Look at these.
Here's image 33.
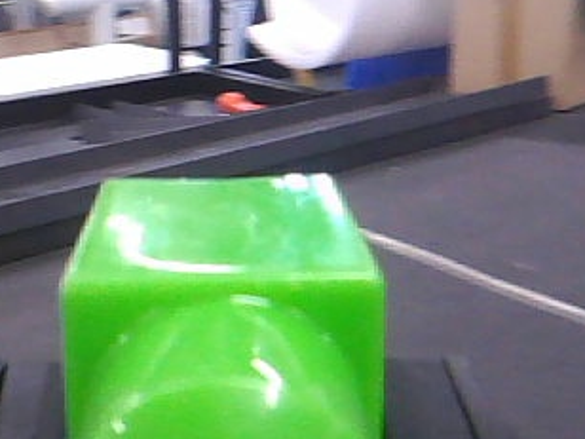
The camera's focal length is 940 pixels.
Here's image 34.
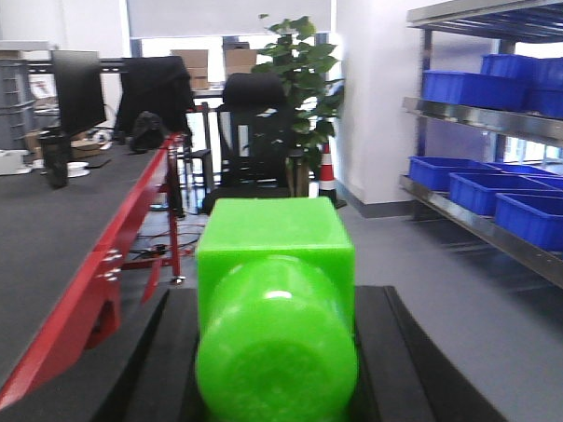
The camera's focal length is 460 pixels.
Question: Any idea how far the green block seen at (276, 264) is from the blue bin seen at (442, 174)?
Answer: Approximately 108.2in.

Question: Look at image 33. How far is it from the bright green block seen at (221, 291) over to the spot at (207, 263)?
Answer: Approximately 0.2in.

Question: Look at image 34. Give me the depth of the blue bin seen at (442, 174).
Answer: Approximately 105.1in.

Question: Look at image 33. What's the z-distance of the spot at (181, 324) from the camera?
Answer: Approximately 4.1in.

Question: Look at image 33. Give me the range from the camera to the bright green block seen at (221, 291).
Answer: Approximately 4.2in.

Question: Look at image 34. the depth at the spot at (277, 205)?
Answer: Approximately 4.6in.

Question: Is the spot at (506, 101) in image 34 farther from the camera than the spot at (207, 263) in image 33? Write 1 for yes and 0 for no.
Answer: 1

